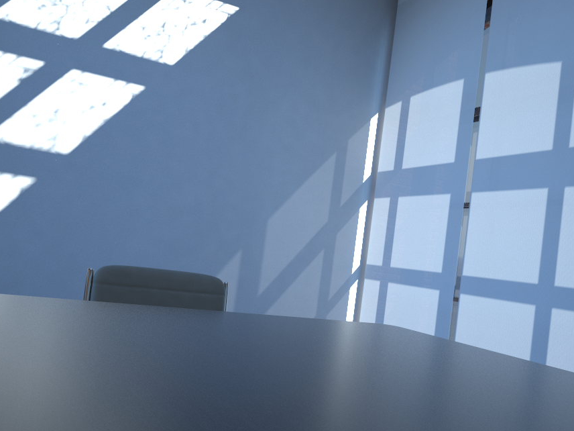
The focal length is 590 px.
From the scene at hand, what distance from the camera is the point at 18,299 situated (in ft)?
5.68

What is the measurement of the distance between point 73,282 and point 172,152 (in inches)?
49.9

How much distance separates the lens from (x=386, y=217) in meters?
5.34

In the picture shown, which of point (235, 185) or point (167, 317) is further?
point (235, 185)

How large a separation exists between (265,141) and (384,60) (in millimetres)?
1510

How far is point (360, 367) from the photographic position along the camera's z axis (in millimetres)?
1290

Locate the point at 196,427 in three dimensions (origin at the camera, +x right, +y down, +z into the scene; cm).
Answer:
(-11, 26, 72)

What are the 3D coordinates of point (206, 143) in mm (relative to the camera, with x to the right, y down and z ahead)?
(-668, -596, 4959)

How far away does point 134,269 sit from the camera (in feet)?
7.42

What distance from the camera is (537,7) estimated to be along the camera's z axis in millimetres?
4102

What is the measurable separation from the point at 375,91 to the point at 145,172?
235 centimetres

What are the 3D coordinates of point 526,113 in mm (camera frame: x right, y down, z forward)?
(1641, -695, 4043)

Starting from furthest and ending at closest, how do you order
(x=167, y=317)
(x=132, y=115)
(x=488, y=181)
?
(x=132, y=115), (x=488, y=181), (x=167, y=317)

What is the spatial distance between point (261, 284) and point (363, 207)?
126 cm

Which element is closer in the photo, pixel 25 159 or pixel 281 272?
pixel 25 159

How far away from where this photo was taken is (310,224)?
538 centimetres

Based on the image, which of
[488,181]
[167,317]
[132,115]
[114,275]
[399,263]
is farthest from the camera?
[399,263]

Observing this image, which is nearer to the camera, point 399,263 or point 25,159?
point 25,159

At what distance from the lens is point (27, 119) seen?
4375 millimetres

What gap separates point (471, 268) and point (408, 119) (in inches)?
62.9

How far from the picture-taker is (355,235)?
5.58m

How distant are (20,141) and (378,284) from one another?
3116 mm

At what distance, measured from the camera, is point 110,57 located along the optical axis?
4633 millimetres
